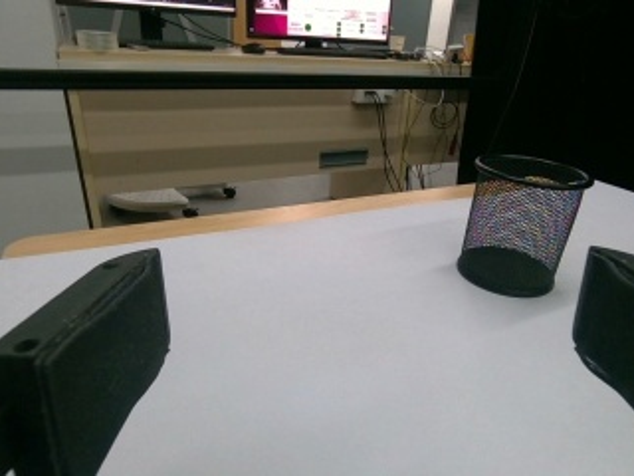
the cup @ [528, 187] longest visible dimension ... 123 millimetres
